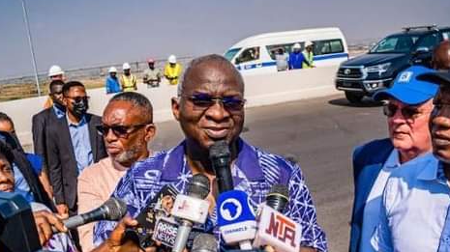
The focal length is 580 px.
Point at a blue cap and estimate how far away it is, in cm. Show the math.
Pixel: (409, 88)
Edges: (374, 96), (436, 85)
Size in pixels = √((436 - 374)² + (96 - 85)²) = 63 px
Physical size ≈ 19.8 cm
Depth = focal length × physical size / size in pixels = 580 × 19.8 / 63 = 182.3 cm
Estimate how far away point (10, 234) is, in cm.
119.7
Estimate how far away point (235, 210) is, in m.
1.11
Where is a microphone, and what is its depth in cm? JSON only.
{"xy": [190, 210], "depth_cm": 117.2}
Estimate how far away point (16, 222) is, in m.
1.20
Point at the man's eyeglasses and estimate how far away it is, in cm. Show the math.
Pixel: (213, 99)
Edges: (187, 98), (244, 103)
Size in pixels = √((244 - 187)² + (103 - 98)²) = 57 px
Physical size ≈ 14.6 cm
Depth = focal length × physical size / size in pixels = 580 × 14.6 / 57 = 148.6 cm
